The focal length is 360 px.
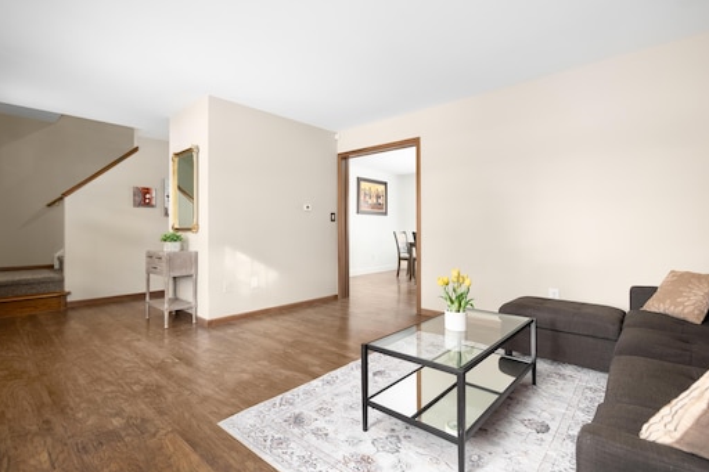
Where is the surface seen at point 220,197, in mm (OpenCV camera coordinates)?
(-1455, -424, 3774)

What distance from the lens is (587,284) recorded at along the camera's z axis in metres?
3.23

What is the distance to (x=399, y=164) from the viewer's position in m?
7.69

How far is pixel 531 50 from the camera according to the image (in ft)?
9.45

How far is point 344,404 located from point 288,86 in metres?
2.89

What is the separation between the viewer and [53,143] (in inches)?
210

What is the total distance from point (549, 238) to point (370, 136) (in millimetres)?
2505

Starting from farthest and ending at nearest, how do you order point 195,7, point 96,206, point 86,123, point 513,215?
1. point 86,123
2. point 96,206
3. point 513,215
4. point 195,7

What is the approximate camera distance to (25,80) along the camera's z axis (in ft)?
10.4

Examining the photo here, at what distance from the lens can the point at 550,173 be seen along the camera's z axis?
340 centimetres

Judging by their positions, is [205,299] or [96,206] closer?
[205,299]

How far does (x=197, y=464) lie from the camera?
59.7 inches

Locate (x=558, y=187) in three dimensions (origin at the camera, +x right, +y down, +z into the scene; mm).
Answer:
(1871, -452, 3364)

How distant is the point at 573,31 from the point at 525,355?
2388mm

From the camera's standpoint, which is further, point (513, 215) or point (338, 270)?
point (338, 270)

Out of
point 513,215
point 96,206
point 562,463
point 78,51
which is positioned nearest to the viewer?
point 562,463

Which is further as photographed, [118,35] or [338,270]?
[338,270]

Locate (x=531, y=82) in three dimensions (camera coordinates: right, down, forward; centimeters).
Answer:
(169, -149, 348)

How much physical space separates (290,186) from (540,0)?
313cm

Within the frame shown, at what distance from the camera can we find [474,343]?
1.98 meters

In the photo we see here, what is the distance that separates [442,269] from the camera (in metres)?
4.09

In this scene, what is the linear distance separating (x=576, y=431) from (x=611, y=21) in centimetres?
262

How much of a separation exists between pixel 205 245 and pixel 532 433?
3234mm
